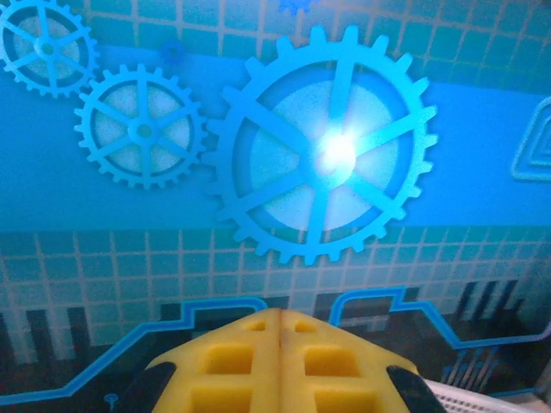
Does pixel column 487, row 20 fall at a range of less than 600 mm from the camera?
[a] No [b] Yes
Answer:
[b] Yes
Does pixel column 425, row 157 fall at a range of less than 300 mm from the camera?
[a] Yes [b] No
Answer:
[b] No
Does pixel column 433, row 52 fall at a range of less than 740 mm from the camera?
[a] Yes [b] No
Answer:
[a] Yes
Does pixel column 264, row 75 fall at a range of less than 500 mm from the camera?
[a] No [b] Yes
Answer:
[b] Yes
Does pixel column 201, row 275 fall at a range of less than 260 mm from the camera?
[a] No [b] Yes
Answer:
[a] No
